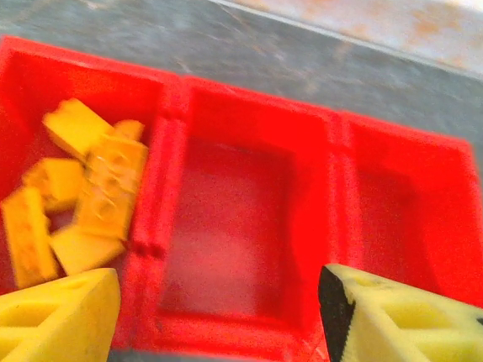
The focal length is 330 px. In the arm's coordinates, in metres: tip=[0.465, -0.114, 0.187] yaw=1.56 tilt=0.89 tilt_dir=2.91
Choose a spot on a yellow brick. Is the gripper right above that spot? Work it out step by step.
Yellow brick: pixel (26, 222)
Spot straight below the gripper: (160, 296)
Error right in the picture: about -0.097 m
Error up in the picture: about 0.046 m
Picture right, in the arm's axes = (cos(yaw), sin(yaw)) = (cos(1.56), sin(1.56)) = (0.011, 1.000)
Picture up, in the arm's axes = (-sin(yaw), cos(yaw)) = (-1.000, 0.011)
Move = error right * picture right + error up * picture up = -0.097 * (0.011, 1.000) + 0.046 * (-1.000, 0.011) = (-0.047, -0.096) m
Target = tip + move = (0.465, -0.114) + (-0.047, -0.096) = (0.418, -0.210) m
Length of the move = sqrt((-0.047)^2 + (-0.096)^2) = 0.107 m
Lined up (within 0.02 m)? 0.107 >= 0.02, so no
